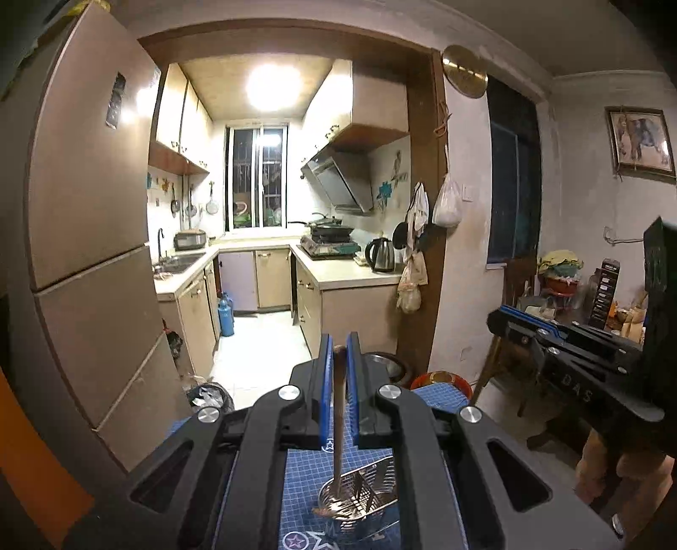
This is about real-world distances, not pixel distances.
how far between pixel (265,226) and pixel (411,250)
Around 2.33 metres
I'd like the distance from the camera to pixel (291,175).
Around 3.03 metres
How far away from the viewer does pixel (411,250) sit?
Around 1.33 metres
